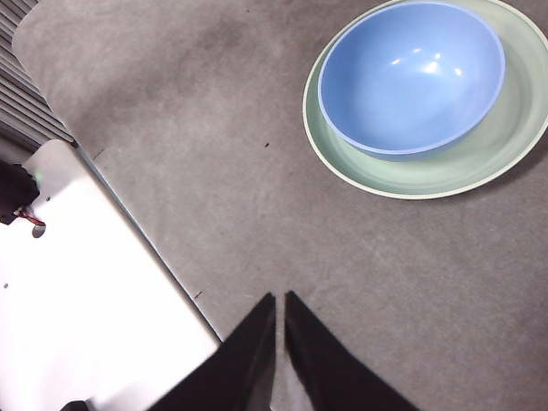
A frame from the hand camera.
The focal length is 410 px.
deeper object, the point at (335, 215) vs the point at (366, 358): The point at (335, 215).
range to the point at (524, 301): 0.283 m.
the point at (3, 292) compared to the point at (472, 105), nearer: The point at (472, 105).
